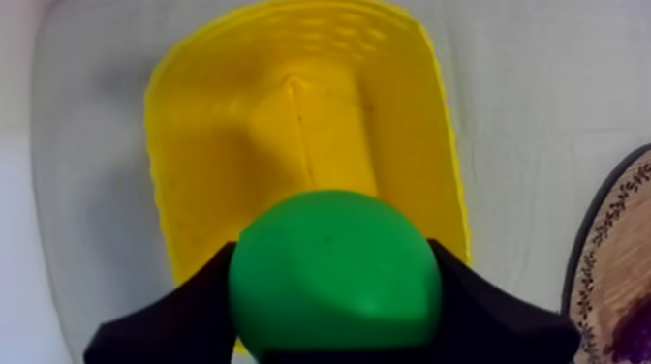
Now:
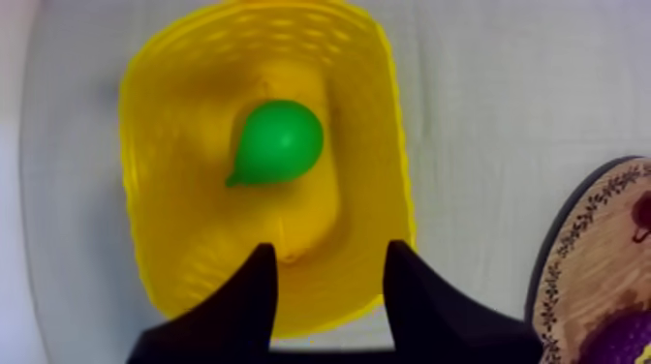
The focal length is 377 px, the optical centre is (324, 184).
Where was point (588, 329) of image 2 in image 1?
[620, 315]
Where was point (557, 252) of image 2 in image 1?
[592, 241]
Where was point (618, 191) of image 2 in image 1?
[647, 178]
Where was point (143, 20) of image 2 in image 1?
[157, 22]
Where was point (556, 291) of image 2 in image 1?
[591, 280]
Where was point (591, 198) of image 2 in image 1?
[622, 187]
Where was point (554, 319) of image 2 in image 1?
[590, 307]
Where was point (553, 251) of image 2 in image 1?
[588, 240]
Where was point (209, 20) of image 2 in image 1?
[236, 22]
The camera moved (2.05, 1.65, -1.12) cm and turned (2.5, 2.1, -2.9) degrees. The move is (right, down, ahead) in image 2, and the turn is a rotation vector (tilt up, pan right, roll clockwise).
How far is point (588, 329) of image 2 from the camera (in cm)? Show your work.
Same point in image 1: (620, 315)
Lens distortion: too large to triangulate
Estimated depth ≈ 34.9 cm
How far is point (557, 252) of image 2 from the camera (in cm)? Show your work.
Same point in image 1: (592, 241)
Lens distortion: too large to triangulate
Estimated depth ≈ 33.6 cm
